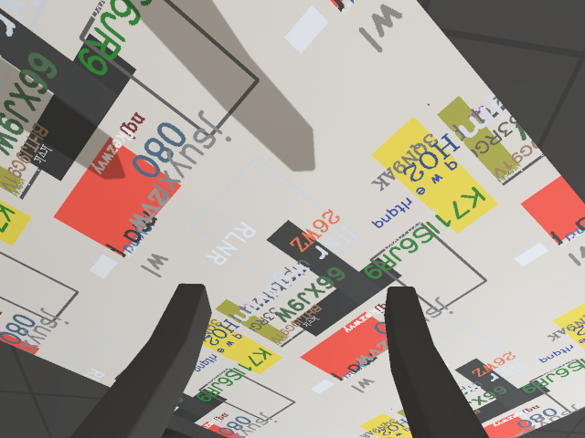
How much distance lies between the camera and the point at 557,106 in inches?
4.70

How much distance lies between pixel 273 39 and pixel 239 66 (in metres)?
0.01

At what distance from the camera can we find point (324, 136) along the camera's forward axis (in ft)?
0.42

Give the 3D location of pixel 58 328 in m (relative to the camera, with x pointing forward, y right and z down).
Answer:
(0.186, -0.100, 0.047)

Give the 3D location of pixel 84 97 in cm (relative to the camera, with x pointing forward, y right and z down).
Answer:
(12.6, -6.0, -3.6)

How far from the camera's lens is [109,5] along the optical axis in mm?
112

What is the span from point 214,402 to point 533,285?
0.16 meters

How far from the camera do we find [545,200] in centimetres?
13.8

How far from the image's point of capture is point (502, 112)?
0.12 meters

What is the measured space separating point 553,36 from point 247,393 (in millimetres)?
194

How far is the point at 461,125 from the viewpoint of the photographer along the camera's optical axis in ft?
0.41

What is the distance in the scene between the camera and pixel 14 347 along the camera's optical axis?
195 millimetres

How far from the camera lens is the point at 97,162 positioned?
139mm

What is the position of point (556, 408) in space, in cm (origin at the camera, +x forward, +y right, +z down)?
(20.9, 13.8, 9.9)

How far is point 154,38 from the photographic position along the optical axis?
11.6 cm
